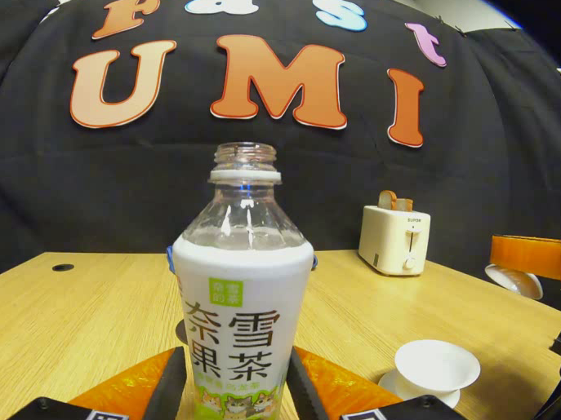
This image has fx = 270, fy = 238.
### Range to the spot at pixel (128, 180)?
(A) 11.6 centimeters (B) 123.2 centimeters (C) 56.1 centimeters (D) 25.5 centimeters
C

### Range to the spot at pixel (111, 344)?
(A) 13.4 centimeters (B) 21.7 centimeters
B

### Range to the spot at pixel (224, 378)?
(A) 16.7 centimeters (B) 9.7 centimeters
B

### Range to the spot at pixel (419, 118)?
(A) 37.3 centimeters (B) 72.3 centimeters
B

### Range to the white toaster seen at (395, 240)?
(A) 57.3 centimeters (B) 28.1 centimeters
A

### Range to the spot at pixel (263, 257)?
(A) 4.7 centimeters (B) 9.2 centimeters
B

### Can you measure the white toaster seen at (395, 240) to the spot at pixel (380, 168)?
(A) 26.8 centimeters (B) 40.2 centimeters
A

